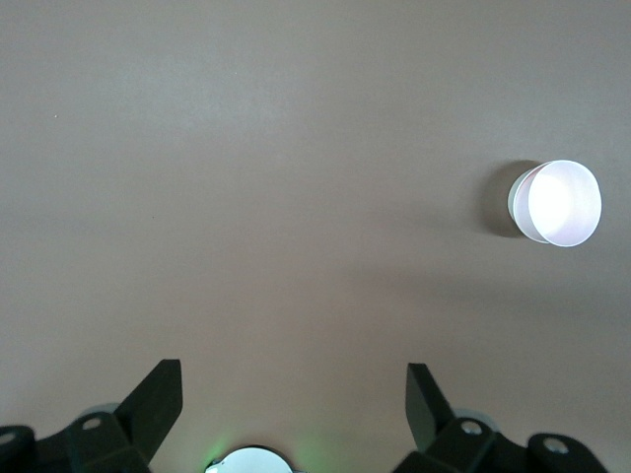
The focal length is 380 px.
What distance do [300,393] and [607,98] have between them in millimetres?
663

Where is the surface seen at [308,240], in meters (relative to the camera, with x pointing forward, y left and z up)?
(0.608, 0.017, 0.000)

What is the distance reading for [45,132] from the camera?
0.589m

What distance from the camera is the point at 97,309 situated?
2.124 ft

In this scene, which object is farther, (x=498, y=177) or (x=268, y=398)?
(x=268, y=398)

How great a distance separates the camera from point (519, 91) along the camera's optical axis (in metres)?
0.550

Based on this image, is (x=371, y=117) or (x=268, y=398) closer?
(x=371, y=117)

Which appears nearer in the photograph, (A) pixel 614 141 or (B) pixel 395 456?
(A) pixel 614 141

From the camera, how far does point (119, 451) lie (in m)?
0.091

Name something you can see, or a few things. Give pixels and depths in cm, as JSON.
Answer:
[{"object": "pink bowl", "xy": [562, 202], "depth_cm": 55.9}]

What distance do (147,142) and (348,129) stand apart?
0.309 meters

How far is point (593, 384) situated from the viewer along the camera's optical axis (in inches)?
25.08

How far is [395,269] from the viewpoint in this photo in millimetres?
612

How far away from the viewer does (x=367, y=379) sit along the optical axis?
0.653 metres

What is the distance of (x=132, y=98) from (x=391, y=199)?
0.423 metres

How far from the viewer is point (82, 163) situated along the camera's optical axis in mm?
596

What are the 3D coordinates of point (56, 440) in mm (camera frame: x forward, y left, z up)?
(106, 73, -56)

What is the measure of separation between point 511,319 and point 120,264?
64.9cm
